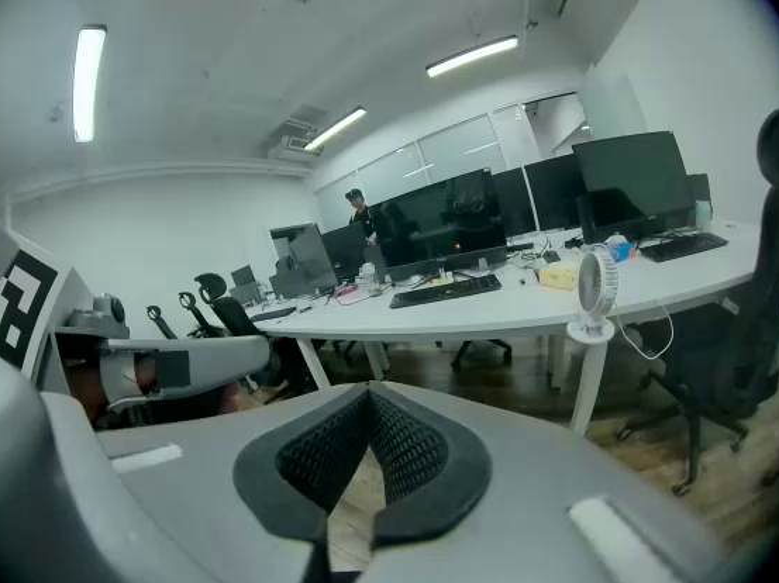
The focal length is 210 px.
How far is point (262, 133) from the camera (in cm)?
308.3
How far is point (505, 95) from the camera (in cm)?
222.9
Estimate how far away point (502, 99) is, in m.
2.273
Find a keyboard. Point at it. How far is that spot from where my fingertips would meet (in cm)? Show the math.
Where the fingertips would meet: at (356, 374), depth ≈ 10.7 cm
Keyboard: at (445, 289), depth ≈ 86.3 cm
Ahead = object depth − fingertip depth = 86.3 − 10.7 = 75.6 cm
Right of the fingertips ≈ 32.5 cm
Down from the fingertips ≈ 0.8 cm
Straight-line distance = √(ahead² + right² + down²) = √(75.6² + 32.5² + 0.8²) = 82.3 cm
